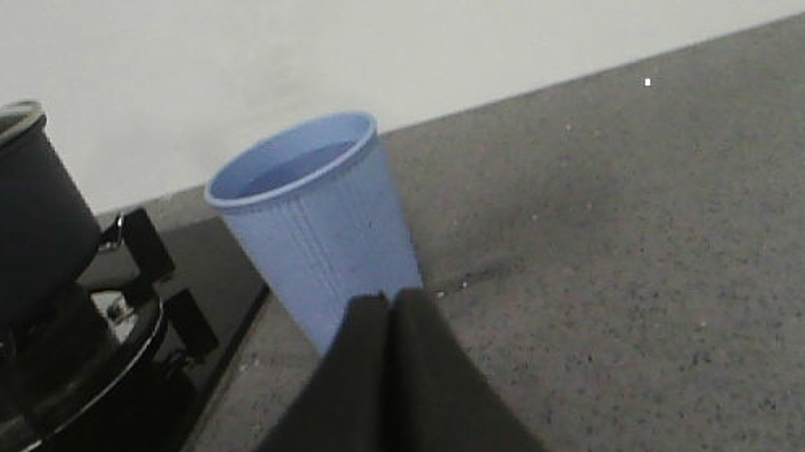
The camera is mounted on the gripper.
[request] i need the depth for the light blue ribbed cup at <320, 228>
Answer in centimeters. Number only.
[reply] 32.0
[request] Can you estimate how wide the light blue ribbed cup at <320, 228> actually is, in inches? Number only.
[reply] 2.8
